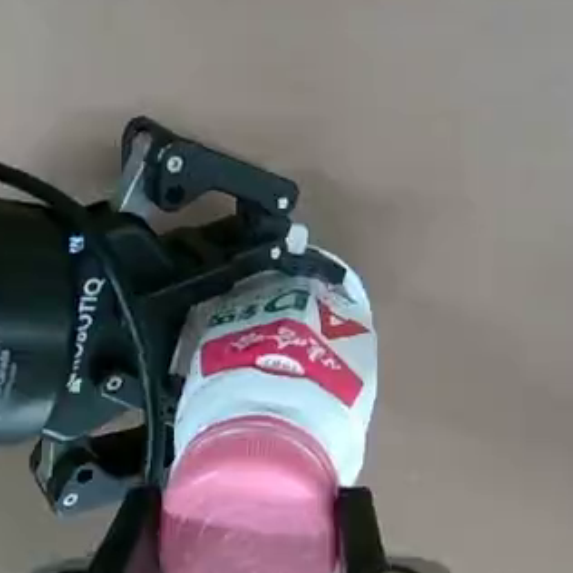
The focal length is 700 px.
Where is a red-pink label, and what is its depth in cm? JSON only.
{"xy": [283, 347], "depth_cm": 19.4}
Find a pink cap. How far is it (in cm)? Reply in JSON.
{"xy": [247, 524], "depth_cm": 14.6}
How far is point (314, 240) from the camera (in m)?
0.336
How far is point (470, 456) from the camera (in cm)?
35.1
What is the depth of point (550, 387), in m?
0.342
